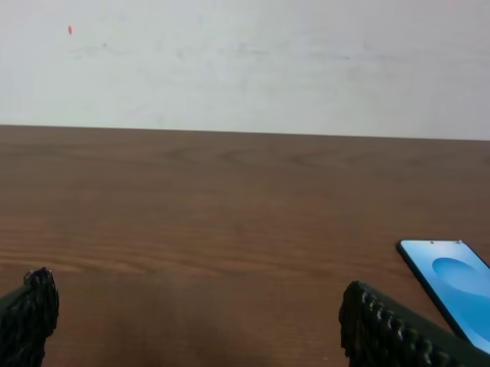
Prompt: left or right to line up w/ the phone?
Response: Right.

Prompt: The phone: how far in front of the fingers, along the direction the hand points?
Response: 141 mm.

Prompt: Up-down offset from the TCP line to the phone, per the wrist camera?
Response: Down by 150 mm.

